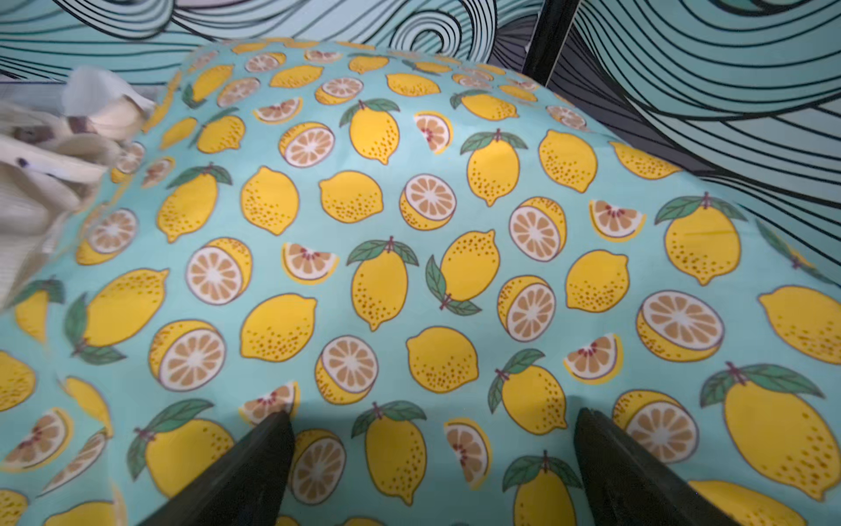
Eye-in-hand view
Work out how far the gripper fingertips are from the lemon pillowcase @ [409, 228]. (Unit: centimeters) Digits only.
6.5
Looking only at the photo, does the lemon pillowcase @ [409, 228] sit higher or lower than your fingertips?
higher
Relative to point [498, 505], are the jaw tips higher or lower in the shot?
higher
